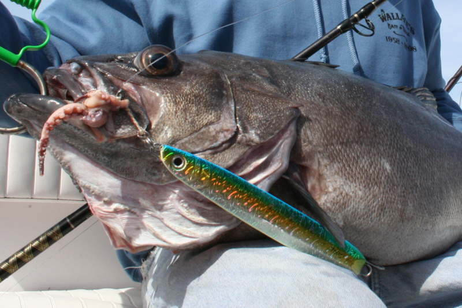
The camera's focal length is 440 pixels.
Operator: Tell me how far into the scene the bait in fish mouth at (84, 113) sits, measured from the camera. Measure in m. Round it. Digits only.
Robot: 0.33
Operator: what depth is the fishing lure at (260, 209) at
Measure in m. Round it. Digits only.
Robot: 0.36
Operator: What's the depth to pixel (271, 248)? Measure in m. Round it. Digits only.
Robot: 0.42
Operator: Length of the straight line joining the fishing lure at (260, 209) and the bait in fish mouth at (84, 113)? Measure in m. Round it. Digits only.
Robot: 0.16
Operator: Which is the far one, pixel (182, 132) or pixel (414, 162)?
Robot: pixel (414, 162)
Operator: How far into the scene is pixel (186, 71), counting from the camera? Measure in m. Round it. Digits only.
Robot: 0.39
